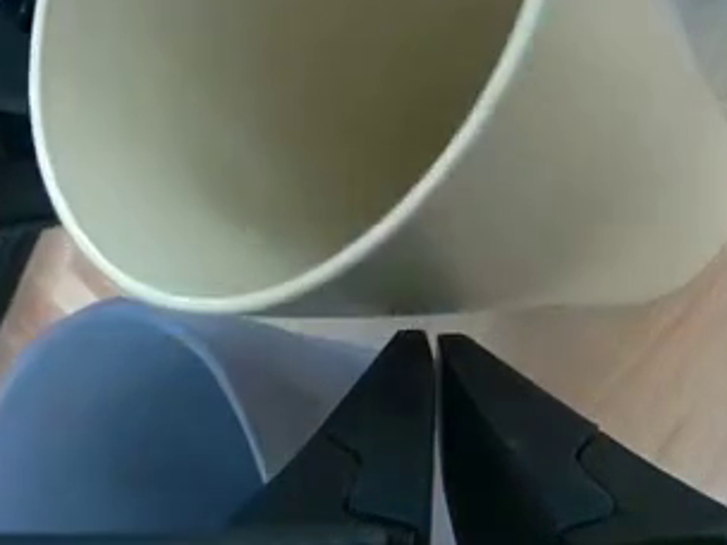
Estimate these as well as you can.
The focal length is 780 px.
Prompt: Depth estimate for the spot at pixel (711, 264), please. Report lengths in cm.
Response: around 17.3 centimetres

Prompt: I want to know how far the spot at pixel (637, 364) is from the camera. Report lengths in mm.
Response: around 181 millimetres

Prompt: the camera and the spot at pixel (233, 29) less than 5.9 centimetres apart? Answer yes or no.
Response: no

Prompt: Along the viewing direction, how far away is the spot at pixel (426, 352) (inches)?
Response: around 3.8 inches

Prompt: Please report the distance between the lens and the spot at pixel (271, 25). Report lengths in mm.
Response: around 125 millimetres

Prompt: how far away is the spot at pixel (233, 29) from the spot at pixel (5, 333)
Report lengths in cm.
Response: around 53.0 centimetres

